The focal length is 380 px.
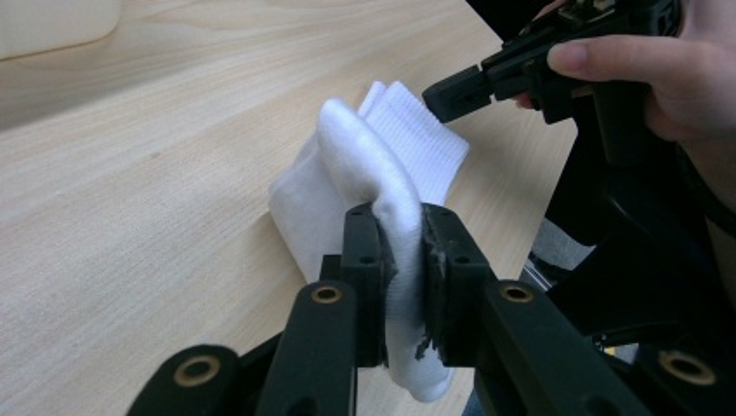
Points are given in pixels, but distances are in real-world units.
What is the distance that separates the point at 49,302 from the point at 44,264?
0.045 feet

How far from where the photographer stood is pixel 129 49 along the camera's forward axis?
184 mm

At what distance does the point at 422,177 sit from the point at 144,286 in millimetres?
168

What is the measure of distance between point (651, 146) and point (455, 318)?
0.807ft

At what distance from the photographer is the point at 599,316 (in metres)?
0.427

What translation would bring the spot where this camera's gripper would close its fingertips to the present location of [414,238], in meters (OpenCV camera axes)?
(0.002, 0.000, -0.017)

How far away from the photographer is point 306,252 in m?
0.157

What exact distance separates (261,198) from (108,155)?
65 millimetres

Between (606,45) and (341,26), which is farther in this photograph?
(341,26)

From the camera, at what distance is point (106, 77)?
17.1cm

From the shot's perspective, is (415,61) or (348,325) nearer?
(348,325)

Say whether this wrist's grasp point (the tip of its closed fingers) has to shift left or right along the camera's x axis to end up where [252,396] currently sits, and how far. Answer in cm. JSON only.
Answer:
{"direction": "left", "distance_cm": 2.8}

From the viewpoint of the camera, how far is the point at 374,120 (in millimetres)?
247

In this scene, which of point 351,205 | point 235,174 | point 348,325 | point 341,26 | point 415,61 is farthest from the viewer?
point 415,61

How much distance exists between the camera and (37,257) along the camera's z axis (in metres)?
0.129

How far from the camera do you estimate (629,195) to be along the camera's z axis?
1.154 ft

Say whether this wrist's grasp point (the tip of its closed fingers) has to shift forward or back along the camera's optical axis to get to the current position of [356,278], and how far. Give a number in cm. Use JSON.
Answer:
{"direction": "back", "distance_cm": 3.7}

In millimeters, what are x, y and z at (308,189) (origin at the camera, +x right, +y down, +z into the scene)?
(-23, -7, 146)

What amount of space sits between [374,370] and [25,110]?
0.182 meters

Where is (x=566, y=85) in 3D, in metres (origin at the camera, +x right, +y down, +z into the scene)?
(0.114, -0.071, 0.215)

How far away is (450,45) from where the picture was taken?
369mm

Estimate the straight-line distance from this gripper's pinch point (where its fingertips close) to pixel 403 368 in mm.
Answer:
38

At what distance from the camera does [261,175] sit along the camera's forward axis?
0.625ft

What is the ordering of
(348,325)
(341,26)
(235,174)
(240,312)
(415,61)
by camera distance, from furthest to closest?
(415,61)
(341,26)
(235,174)
(240,312)
(348,325)

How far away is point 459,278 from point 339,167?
0.053 meters

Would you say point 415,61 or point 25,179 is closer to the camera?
point 25,179

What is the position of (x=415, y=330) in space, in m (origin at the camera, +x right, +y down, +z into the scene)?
(0.012, 0.031, 0.095)
